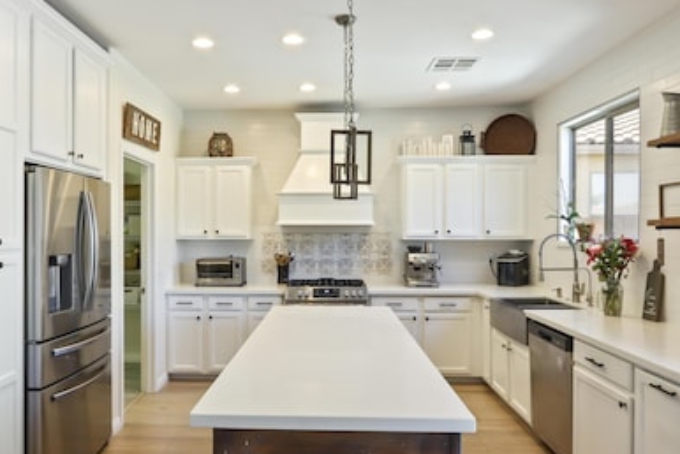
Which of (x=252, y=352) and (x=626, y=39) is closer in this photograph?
(x=252, y=352)

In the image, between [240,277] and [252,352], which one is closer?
[252,352]

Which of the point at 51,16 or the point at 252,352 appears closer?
the point at 252,352

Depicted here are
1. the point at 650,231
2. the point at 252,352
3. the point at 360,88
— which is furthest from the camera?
the point at 360,88

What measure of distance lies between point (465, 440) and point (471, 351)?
1.32 m

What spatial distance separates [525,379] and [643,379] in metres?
1.45

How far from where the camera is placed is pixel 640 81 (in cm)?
349

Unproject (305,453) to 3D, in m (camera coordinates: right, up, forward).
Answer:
(-0.10, -0.64, 1.53)

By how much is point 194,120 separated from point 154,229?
1473 millimetres

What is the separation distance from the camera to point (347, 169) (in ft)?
8.17

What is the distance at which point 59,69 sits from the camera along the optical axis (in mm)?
2846

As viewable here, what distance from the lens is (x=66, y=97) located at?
2.93 meters

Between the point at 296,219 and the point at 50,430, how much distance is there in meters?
2.90

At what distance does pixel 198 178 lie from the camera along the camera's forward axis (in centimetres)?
520

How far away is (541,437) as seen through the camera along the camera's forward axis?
3611 mm

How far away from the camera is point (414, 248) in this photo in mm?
5510

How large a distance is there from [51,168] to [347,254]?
323 cm

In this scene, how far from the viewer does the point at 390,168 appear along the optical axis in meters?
5.55

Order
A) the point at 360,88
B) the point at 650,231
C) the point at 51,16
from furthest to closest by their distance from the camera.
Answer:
1. the point at 360,88
2. the point at 650,231
3. the point at 51,16

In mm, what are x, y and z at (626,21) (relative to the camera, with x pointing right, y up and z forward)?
(1676, 1213, 3285)

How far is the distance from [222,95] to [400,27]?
215 centimetres

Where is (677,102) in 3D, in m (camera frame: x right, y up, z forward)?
(1.76, 0.66, 2.96)

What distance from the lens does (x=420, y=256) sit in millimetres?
5226
